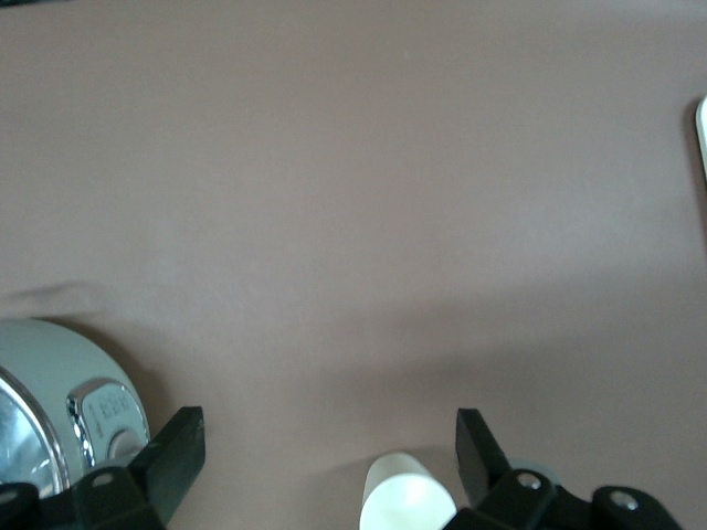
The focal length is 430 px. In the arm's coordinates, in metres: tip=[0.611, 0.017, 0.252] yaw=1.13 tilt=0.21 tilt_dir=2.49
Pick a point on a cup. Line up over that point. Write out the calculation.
Cup: at (403, 497)
Spot straight below the gripper: (336, 363)
Gap right in the image ≈ 0.052 m
Gap up in the image ≈ -0.095 m
Image right, in the arm's axes = (cos(yaw), sin(yaw)) = (cos(1.13), sin(1.13)) = (0.427, 0.904)
Image up, in the arm's axes = (-sin(yaw), cos(yaw)) = (-0.904, 0.427)
Move = gap right * image right + gap up * image up = 0.052 * (0.427, 0.904) + (-0.095) * (-0.904, 0.427) = (0.108, 0.006) m
New position = tip + move = (0.611, 0.017) + (0.108, 0.006) = (0.719, 0.023) m
Length of the move = sqrt(0.108^2 + 0.006^2) = 0.108 m
Lined up before the move (within 0.02 m)? 0.108 >= 0.02, so no
